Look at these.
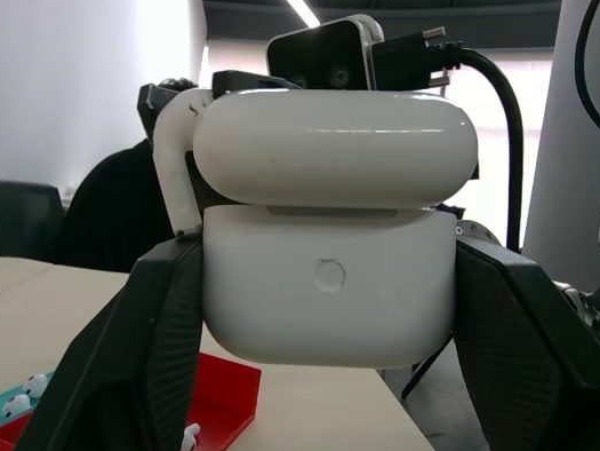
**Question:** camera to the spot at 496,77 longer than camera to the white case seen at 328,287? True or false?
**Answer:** True.

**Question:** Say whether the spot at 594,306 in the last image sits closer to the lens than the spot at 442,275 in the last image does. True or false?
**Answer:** False.

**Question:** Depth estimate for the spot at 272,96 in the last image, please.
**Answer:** 79 mm.

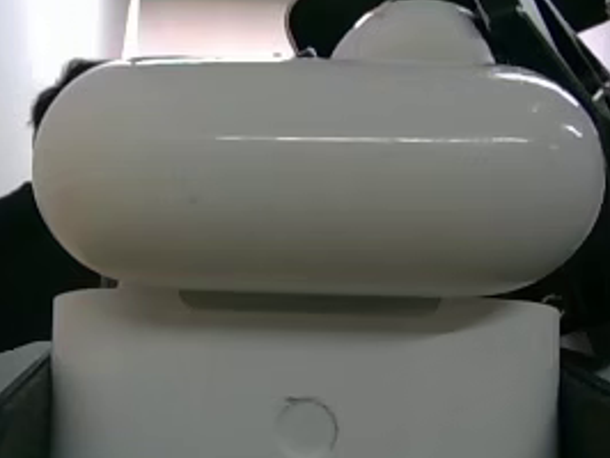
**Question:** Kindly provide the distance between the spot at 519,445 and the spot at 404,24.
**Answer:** 105 mm.

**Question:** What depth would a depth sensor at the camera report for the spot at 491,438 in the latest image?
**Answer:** 85 mm.

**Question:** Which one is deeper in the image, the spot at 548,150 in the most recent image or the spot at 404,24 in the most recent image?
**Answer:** The spot at 404,24 in the most recent image.

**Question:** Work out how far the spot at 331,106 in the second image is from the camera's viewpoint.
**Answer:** 80 mm.

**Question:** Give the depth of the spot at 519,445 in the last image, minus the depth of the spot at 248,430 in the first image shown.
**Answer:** -235 mm.

